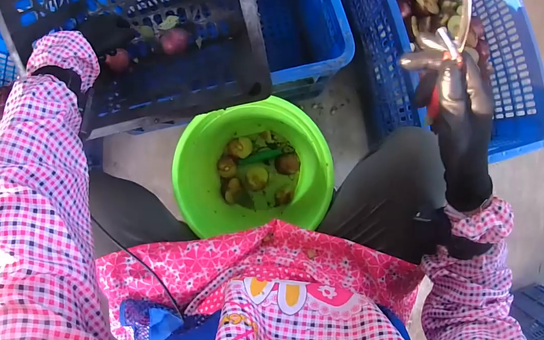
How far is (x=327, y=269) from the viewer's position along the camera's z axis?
0.422 metres

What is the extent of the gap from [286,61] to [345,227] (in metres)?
0.490

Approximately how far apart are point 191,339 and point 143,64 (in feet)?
1.755

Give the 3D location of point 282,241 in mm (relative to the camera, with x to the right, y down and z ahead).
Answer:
(17, 109, 470)

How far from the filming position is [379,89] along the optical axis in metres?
0.623

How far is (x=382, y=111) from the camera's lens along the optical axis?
63.8cm

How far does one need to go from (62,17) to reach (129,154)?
41.4cm

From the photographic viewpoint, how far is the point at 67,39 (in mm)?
304

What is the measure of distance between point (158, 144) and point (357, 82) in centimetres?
54.9

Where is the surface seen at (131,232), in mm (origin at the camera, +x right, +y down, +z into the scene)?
(-217, 100, 447)

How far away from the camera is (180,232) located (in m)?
0.517

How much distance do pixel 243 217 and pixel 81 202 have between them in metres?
0.464

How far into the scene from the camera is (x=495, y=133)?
64.4 cm

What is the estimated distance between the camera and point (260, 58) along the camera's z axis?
0.368 m

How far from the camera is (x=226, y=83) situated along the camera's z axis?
1.461 ft

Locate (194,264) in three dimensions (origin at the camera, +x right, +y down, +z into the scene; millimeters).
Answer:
(-112, 141, 437)

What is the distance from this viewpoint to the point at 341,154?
76.7 cm
